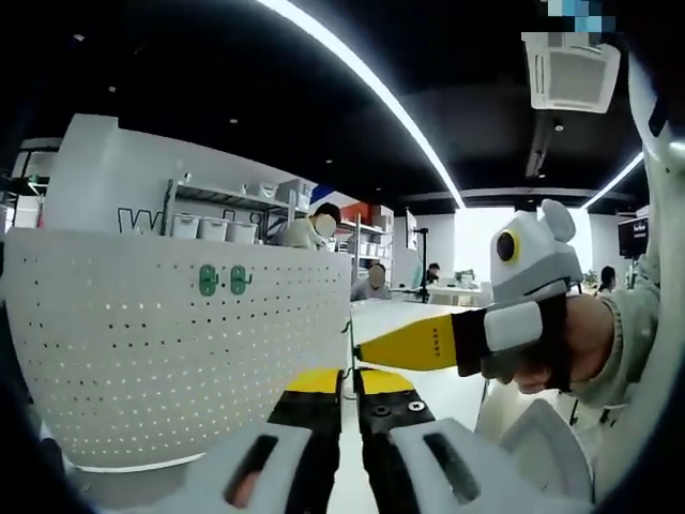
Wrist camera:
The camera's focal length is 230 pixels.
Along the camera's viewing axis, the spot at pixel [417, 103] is 203 cm out.
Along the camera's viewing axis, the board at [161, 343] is 21 cm out.
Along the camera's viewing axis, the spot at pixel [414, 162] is 360 cm out.
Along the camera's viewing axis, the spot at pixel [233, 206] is 269 cm out.
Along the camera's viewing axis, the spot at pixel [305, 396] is 8 cm out.
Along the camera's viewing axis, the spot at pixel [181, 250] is 24 cm out.
